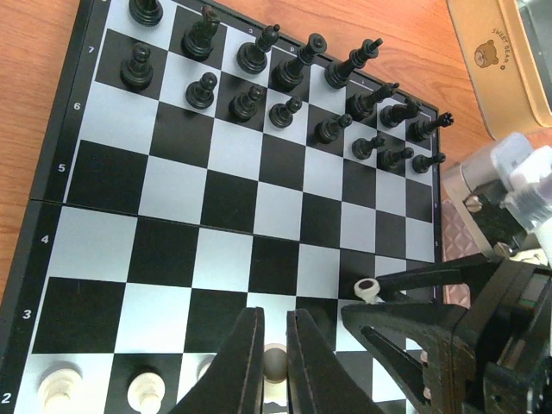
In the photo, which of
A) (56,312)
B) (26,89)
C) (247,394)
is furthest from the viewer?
(26,89)

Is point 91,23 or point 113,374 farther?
point 91,23

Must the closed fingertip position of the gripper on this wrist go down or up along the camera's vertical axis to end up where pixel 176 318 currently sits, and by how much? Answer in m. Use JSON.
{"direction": "down", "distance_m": 0.020}

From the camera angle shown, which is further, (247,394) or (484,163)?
(484,163)

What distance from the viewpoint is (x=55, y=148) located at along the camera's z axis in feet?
0.51

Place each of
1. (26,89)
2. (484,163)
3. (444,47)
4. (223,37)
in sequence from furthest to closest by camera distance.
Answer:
(444,47) > (223,37) > (26,89) > (484,163)

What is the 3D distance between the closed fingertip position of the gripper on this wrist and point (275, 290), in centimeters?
10.1

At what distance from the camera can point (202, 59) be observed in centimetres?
19.7

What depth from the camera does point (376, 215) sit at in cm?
24.3

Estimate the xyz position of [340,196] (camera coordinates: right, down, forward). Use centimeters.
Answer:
(4.5, -0.8, 23.0)

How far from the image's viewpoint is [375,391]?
0.22 meters

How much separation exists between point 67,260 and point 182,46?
130 millimetres

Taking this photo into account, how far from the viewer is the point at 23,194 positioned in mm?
158

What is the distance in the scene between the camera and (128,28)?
7.09 inches

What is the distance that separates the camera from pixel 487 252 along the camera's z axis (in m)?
0.13

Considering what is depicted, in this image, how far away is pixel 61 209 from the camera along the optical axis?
15.2 cm

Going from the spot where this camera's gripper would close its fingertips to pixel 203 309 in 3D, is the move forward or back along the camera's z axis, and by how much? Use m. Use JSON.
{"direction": "forward", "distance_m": 0.079}

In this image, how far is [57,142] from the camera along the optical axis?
15.5 centimetres

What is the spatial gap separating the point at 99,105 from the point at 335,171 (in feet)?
0.48

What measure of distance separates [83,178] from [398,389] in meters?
0.23

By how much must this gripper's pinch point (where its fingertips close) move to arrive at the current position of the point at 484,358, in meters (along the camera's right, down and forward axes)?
(0.079, 0.023, 0.033)

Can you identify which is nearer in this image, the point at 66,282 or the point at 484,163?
the point at 484,163

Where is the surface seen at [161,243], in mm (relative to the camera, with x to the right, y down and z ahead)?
(-56, 18, 170)

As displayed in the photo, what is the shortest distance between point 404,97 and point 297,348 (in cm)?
26.7

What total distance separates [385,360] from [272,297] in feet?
0.23

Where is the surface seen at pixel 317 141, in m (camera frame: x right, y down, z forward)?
(0.030, -0.045, 0.228)

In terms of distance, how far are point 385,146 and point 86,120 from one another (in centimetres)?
20.3
